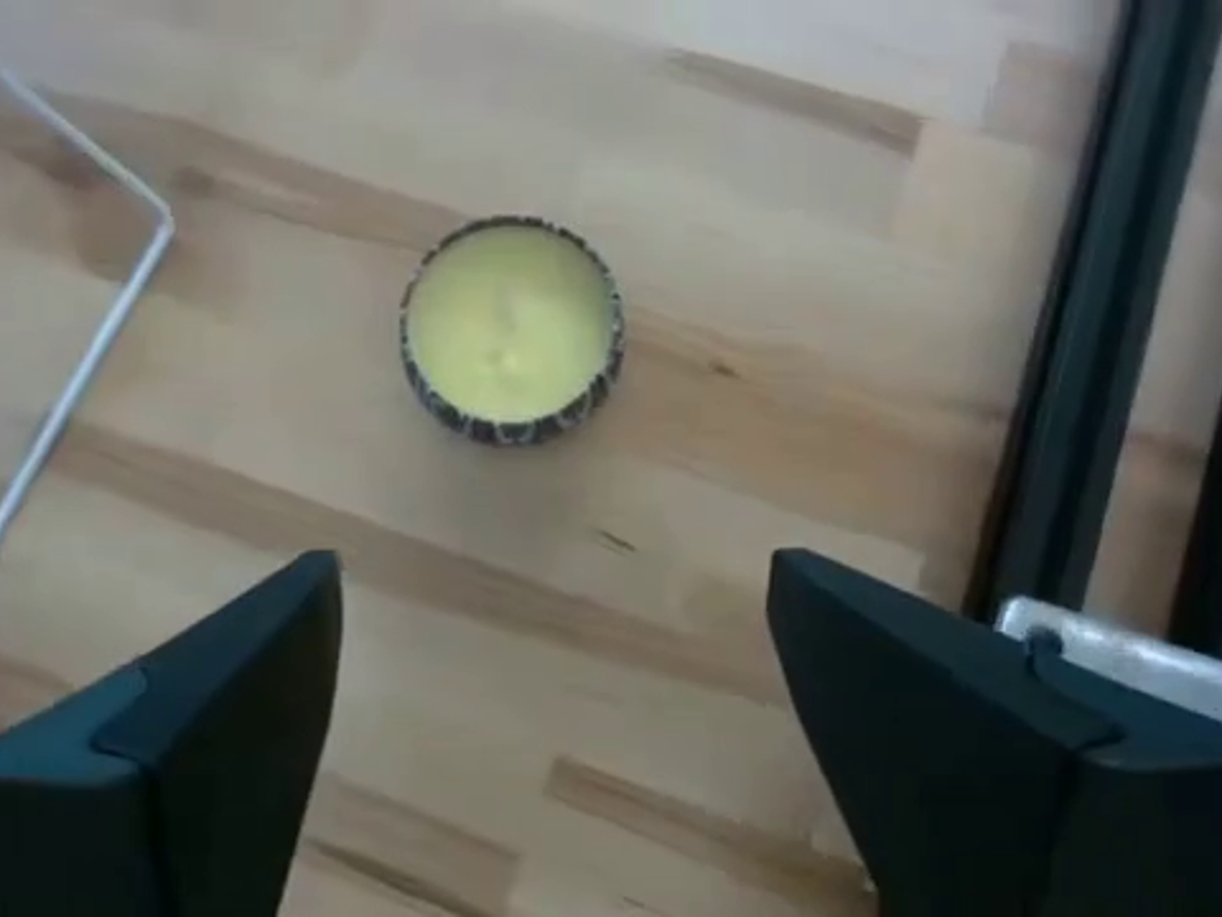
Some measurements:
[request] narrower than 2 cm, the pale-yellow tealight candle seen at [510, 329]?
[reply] No
